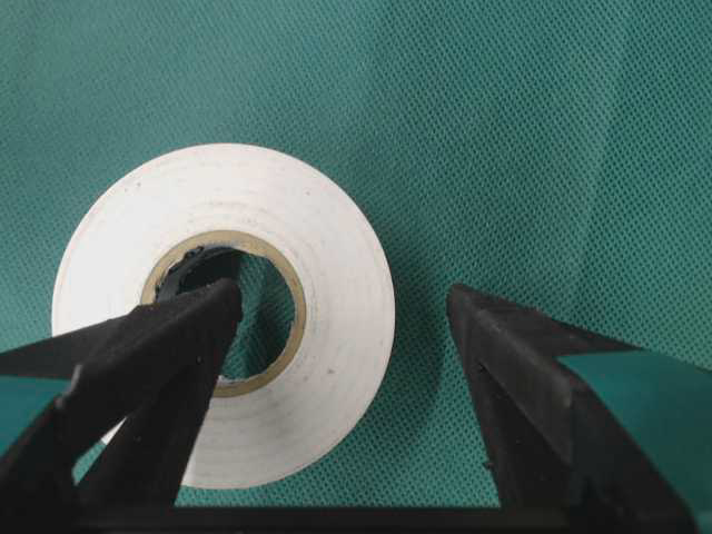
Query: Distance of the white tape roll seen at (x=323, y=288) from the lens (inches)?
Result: Depth: 6.3 in.
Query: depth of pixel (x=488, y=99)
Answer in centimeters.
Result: Somewhere near 18.2 cm.
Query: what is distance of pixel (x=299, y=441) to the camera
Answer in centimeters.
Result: It's 15.7 cm away.
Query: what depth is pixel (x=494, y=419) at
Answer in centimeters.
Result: Depth: 12.7 cm.
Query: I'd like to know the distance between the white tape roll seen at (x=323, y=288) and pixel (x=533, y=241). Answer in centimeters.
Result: 5.6 cm or so.
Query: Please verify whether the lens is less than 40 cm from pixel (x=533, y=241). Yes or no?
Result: Yes
